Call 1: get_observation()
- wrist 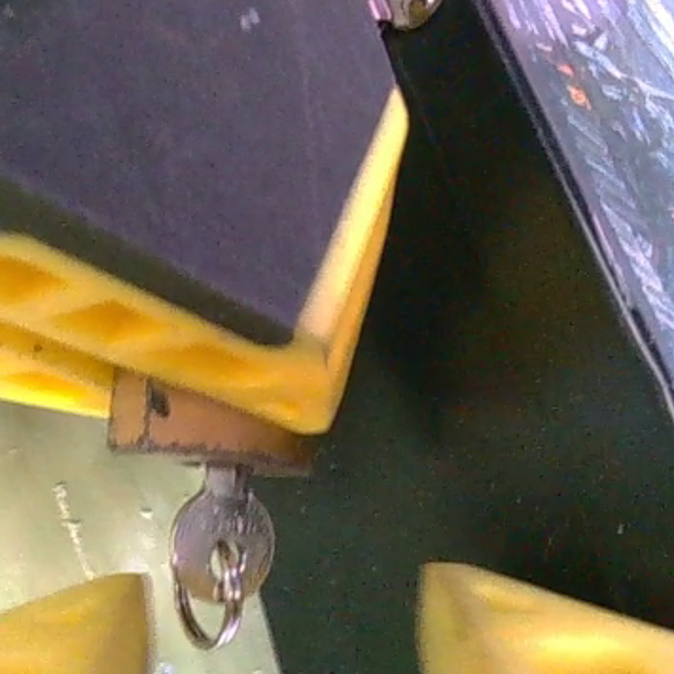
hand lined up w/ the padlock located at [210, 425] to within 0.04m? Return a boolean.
true
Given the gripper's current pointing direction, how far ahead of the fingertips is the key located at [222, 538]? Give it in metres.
0.005m
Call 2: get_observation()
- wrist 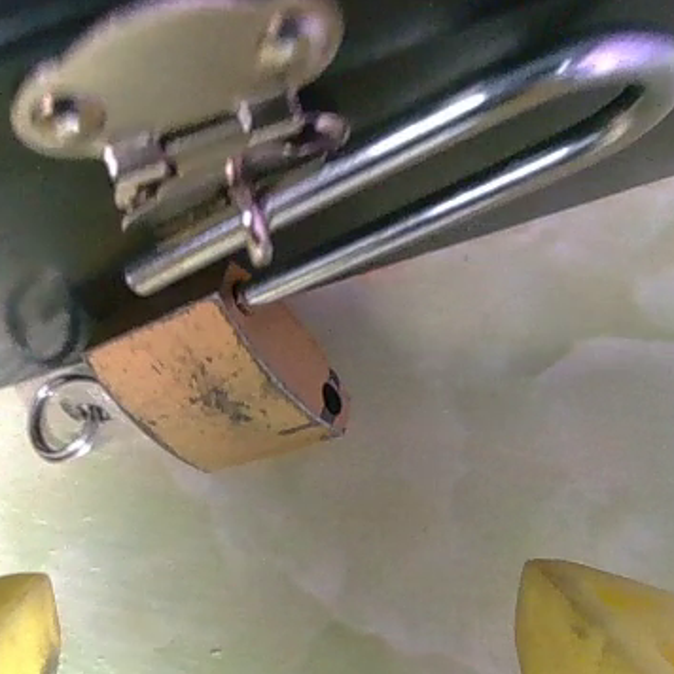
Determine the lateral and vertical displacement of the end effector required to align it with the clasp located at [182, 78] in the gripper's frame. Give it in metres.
0.008m left, 0.065m up
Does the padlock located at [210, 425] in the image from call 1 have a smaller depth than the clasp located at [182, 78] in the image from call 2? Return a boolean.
false
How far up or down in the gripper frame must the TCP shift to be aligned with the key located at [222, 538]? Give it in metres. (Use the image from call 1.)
0.006m up
